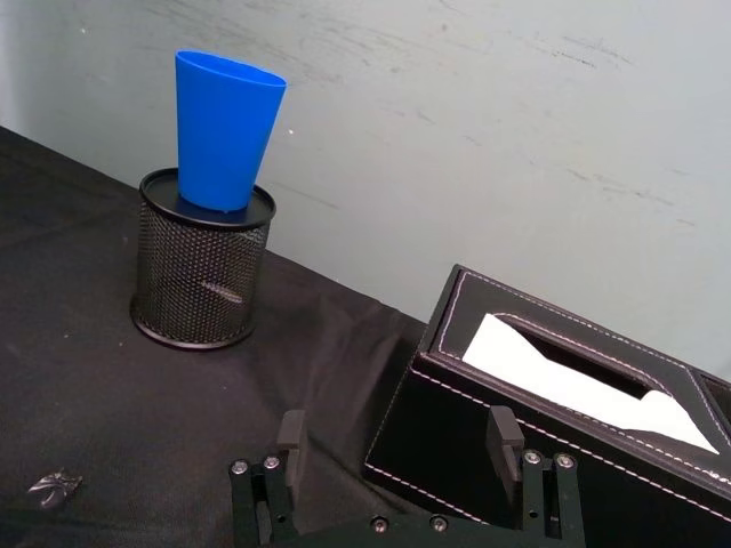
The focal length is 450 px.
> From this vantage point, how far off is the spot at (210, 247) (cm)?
From the viewpoint of this photo, the spot at (210, 247) is 26.6 cm away.
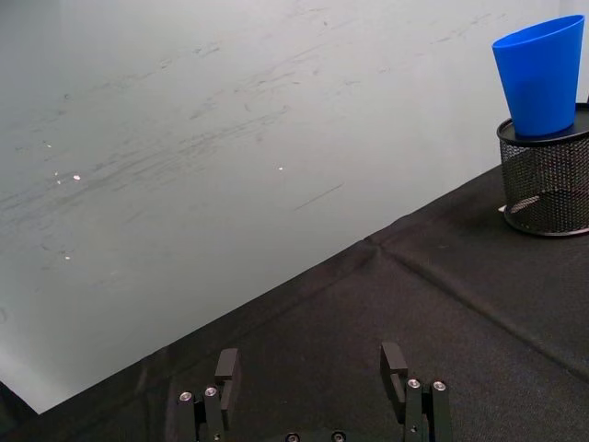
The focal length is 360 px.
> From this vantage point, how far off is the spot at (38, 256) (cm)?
From the viewpoint of this photo, the spot at (38, 256) is 60.7 cm away.
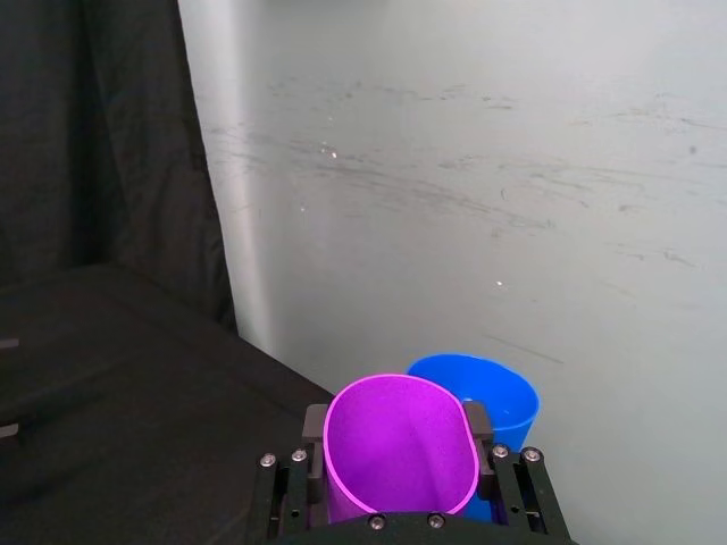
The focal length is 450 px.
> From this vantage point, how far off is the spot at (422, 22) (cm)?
From the viewpoint of this photo, the spot at (422, 22) is 59.3 cm away.
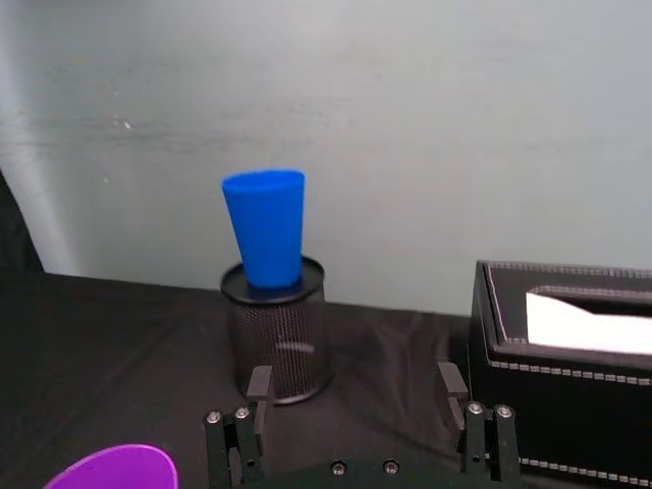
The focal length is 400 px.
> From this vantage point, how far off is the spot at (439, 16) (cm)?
From the viewpoint of this photo, the spot at (439, 16) is 59.7 cm away.
